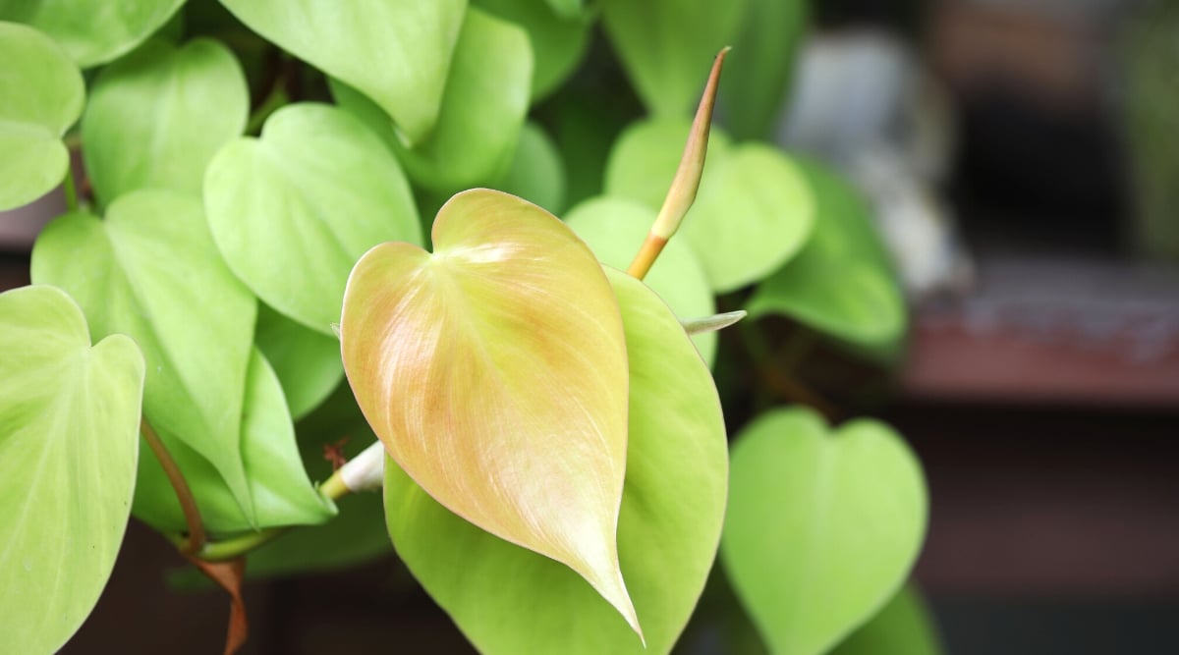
From this vantage point, how far off is the light green leaf located at x=164, y=314? Use a full sentence. -> Measured from the camera, the light green leaf located at x=164, y=314 is 328 mm away.
What's the range from the camera to the brown stem located at x=178, y=488? Use a full sentence. -> In camera coordinates, the brown stem located at x=178, y=488 has a depth of 322 mm.
I want to know how far the spot at pixel x=163, y=345 is from the camera. Use a full sentence. -> The range from the camera to the spot at pixel x=163, y=345 is 325 mm.
